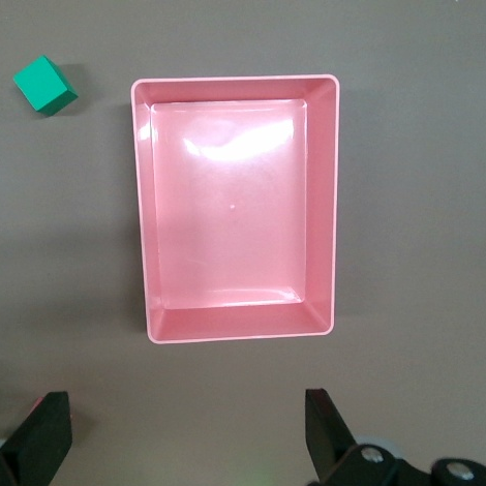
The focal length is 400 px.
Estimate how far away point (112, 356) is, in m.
0.62
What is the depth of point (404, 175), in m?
0.58
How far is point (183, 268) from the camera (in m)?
0.59
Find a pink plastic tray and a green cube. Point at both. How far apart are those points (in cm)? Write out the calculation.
Pink plastic tray: pixel (238, 152), depth ~ 56.3 cm
Green cube: pixel (44, 87), depth ~ 48.9 cm
Difference in the image plane ~ 25.0 cm
Depth difference = 56.3 - 48.9 = 7.4 cm
Straight-line distance = sqrt(difference in the image plane**2 + depth difference**2) = sqrt(25.0**2 + 7.4**2) = 26.1 cm
